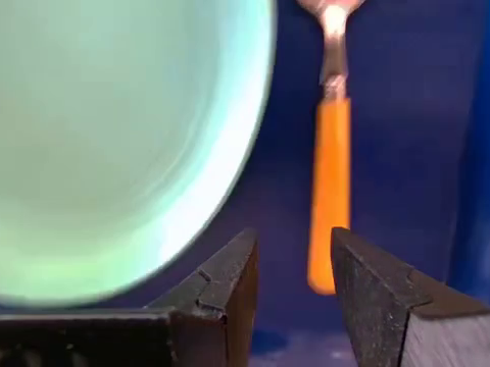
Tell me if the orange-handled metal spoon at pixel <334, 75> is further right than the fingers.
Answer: Yep
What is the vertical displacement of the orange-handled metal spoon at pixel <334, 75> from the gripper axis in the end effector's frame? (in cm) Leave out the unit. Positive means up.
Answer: 4.9
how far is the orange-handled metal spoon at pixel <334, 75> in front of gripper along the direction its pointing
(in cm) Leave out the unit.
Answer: 6.5
